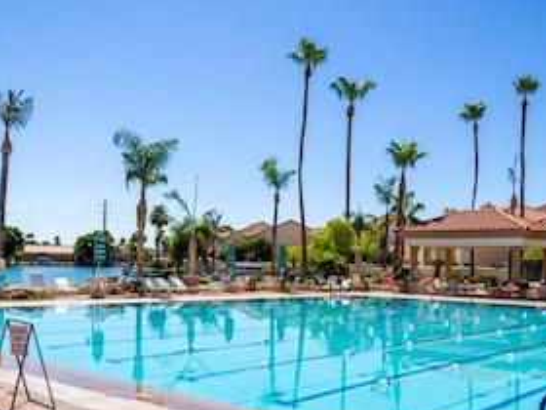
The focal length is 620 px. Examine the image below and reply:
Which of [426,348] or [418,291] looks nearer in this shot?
[426,348]

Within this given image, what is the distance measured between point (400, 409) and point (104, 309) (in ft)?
48.7

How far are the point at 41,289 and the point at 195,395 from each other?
17.4m

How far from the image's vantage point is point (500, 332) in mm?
17580

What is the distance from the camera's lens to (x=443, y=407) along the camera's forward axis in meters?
9.09

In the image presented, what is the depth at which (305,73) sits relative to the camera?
37.4 meters

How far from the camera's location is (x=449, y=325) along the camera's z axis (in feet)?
63.6

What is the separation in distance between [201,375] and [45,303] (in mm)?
12456

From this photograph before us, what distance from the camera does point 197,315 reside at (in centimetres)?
2087

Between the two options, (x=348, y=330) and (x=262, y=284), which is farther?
(x=262, y=284)

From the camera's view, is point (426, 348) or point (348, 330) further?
point (348, 330)

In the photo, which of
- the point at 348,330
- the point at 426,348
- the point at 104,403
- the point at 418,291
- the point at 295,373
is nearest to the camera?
the point at 104,403

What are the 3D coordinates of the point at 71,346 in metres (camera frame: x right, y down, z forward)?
(-4.57, 3.25, 13.98)

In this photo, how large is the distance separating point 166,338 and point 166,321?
3.47 meters

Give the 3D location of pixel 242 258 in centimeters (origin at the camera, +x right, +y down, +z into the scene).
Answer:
(-302, 566, 6304)

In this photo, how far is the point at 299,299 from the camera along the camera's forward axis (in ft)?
89.5

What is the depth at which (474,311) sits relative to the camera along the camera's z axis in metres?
23.5

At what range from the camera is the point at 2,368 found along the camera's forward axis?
996 centimetres

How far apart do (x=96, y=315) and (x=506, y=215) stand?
22189mm

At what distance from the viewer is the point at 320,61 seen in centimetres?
3751

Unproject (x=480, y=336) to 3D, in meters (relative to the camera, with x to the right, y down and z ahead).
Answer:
(5.82, 3.71, 16.84)

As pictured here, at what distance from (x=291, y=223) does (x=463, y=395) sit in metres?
59.8

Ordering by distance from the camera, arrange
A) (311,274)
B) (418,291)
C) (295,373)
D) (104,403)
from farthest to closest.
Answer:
(311,274)
(418,291)
(295,373)
(104,403)
